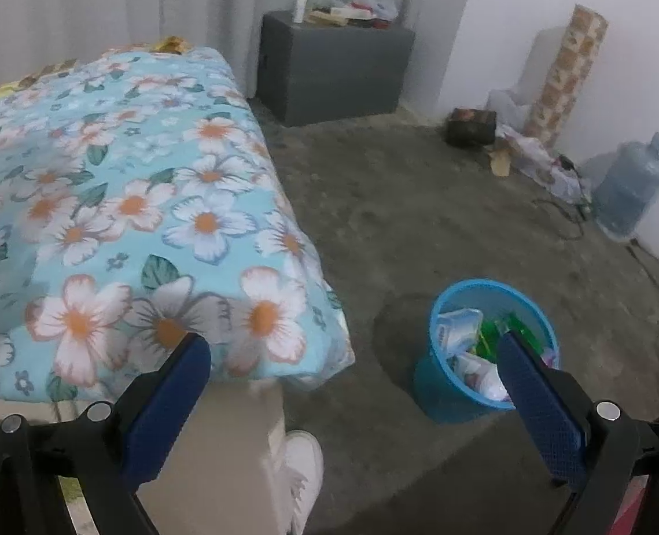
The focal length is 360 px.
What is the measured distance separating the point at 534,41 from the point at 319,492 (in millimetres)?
2057

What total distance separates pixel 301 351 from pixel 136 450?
0.502 ft

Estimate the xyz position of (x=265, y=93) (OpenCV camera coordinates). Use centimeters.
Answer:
(-27.9, -72.0, 136.2)

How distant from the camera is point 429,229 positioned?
103.1 centimetres

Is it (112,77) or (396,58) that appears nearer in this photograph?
(112,77)

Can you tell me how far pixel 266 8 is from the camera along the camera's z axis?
3.846 feet

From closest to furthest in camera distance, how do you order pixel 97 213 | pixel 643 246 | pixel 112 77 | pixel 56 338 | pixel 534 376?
pixel 534 376
pixel 56 338
pixel 97 213
pixel 112 77
pixel 643 246

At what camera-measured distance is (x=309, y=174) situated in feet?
3.678

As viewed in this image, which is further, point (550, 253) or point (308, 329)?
point (550, 253)

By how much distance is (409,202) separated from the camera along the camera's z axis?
1104 mm

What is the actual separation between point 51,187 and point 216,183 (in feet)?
0.520

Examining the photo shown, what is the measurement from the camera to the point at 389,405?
26.40 inches

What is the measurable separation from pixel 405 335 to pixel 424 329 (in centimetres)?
5.4

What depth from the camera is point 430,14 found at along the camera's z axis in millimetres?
1257

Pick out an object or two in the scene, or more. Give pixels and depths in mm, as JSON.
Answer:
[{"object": "grey floor", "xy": [437, 218], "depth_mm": 1069}]

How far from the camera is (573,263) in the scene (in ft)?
3.381

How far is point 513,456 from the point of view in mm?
609

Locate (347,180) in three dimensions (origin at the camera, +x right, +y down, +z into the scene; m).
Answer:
(0.057, -0.282, 1.136)
